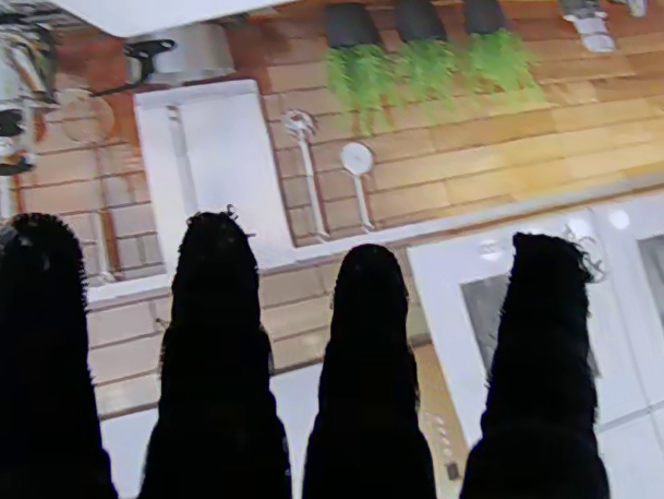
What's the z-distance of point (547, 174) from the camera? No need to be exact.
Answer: From where the picture was taken, point (547, 174) is about 62 centimeters away.
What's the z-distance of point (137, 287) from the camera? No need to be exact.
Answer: From where the picture was taken, point (137, 287) is about 49 centimeters away.
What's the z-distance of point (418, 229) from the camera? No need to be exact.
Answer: From where the picture was taken, point (418, 229) is about 58 centimeters away.
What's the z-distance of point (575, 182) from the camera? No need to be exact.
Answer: From where the picture was taken, point (575, 182) is about 63 centimeters away.
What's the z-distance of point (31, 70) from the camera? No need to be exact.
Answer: From where the picture was taken, point (31, 70) is about 50 centimeters away.
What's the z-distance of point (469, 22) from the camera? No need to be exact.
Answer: From where the picture was taken, point (469, 22) is about 63 centimeters away.
